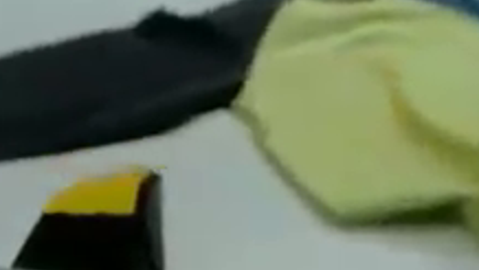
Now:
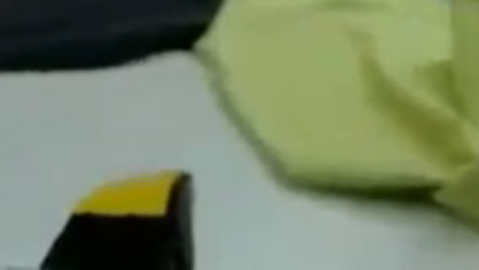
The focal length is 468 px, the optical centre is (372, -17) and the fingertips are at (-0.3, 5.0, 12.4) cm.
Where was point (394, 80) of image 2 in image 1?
[424, 110]
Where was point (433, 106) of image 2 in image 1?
[465, 133]
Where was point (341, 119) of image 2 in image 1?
[377, 157]
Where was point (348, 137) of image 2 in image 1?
[385, 174]
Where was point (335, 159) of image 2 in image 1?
[375, 198]
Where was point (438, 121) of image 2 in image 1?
[471, 148]
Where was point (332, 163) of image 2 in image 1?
[373, 203]
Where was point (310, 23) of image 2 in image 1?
[339, 64]
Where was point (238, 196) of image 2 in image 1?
[288, 243]
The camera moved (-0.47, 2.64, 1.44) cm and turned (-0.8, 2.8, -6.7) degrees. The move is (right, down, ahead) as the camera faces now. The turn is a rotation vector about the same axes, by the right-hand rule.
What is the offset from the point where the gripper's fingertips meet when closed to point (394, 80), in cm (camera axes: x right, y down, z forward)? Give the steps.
Match in image 1: (424, 110)
Lens distortion: too large to triangulate
Depth by eye ≈ 32.1 cm
Right of the camera = (x − centre x) × depth ÷ focal length = (394 − 372) × 32.1 ÷ 468 = 1.5 cm
Down from the camera = (y − centre y) × depth ÷ focal length = (80 − (-17)) × 32.1 ÷ 468 = 6.7 cm
From the fingertips = (right, down, depth) − fingertips = (1.5, 6.7, 32.1) − (-0.3, 5.0, 12.4) = (1.8, 1.7, 19.7) cm
Between the fingers? no
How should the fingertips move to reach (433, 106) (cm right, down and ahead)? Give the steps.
Match in image 1: (465, 133)
Lens distortion: too large to triangulate
Depth by eye ≈ 28.6 cm
Right of the camera ≈ 3.9 cm
Down from the camera ≈ 7.7 cm
From the fingertips = (right, down, depth) − fingertips = (3.9, 7.7, 28.6) − (-0.3, 5.0, 12.4) = (4.2, 2.7, 16.2) cm
Between the fingers? no
